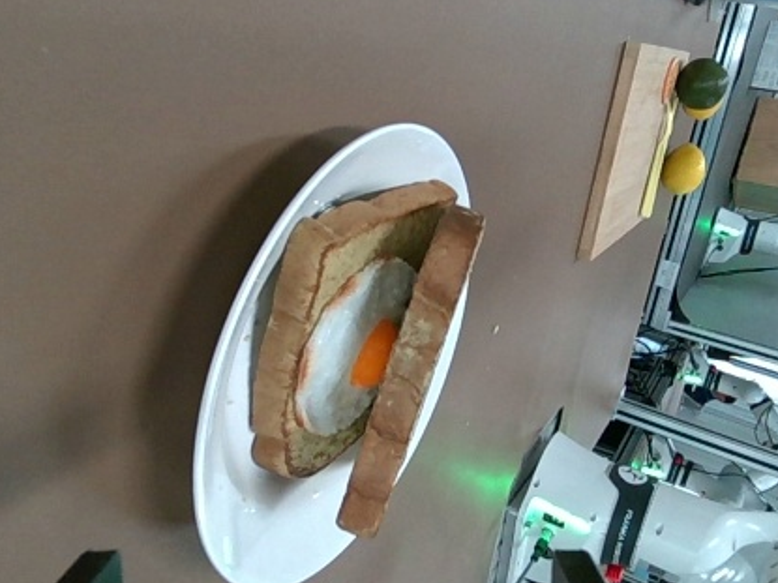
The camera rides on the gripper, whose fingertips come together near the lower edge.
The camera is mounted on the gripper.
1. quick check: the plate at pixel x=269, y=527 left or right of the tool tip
Left for the plate at pixel x=269, y=527.
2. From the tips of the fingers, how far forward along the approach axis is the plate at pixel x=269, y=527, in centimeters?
Estimated 16.0 cm.
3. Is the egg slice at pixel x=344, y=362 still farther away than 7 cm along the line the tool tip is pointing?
yes
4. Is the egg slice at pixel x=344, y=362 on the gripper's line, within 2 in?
yes
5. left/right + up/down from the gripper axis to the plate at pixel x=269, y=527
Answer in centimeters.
It's 4.3 cm to the left and 5.9 cm down.
